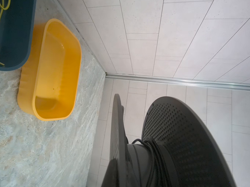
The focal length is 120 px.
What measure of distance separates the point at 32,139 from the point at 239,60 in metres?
0.850

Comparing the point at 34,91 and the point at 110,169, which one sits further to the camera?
the point at 34,91

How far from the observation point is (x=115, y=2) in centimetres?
39.8

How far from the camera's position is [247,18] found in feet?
1.297

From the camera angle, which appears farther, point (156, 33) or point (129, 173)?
point (156, 33)

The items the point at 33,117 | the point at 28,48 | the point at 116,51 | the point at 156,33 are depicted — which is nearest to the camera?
the point at 28,48

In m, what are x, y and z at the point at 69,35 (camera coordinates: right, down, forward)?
(-0.171, -0.166, 0.366)

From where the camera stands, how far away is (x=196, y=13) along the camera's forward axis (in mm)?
402

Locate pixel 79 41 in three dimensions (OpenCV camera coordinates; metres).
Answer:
(-0.198, -0.212, 0.525)

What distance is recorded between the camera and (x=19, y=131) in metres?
0.294

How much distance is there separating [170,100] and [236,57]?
24.26 inches

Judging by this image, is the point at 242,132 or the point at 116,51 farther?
the point at 242,132

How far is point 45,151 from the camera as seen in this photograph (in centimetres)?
38.6

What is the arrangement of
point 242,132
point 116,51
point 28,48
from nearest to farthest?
point 28,48
point 116,51
point 242,132

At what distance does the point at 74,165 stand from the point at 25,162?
0.291 metres

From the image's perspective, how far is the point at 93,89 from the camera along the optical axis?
0.701m

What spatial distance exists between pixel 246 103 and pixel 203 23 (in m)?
0.645

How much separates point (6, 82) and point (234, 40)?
715mm

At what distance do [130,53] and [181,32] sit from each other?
0.850 feet

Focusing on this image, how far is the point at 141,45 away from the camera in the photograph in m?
0.582

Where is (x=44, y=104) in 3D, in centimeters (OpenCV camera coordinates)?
(-24.7, 3.2, 35.9)

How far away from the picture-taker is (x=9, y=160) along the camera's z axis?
0.906 ft

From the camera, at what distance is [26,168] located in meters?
0.322
